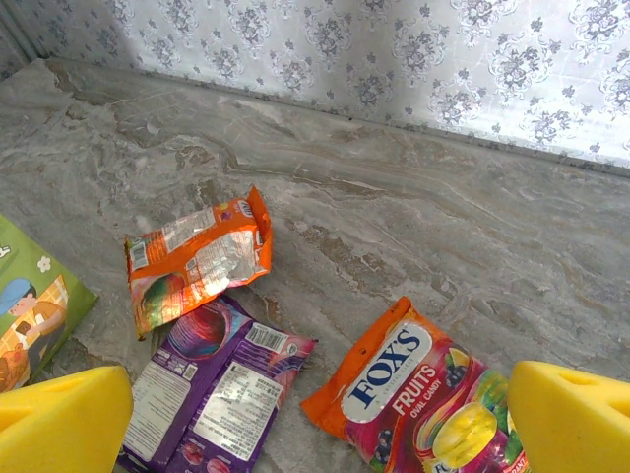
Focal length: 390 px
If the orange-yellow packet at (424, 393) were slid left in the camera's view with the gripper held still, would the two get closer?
yes
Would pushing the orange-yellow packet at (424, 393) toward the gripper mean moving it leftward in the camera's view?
yes
